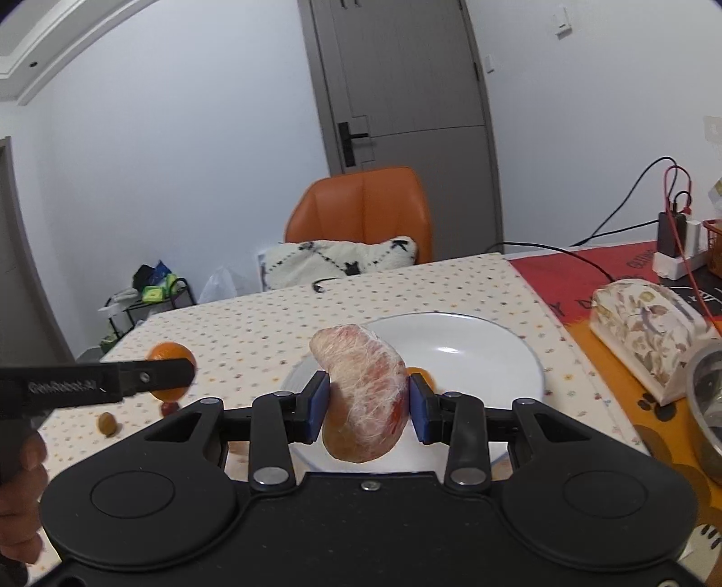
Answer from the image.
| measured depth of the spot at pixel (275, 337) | 44 centimetres |
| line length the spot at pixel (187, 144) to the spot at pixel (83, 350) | 204 centimetres |
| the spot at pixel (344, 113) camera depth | 154 centimetres |
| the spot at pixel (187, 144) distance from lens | 156 centimetres |
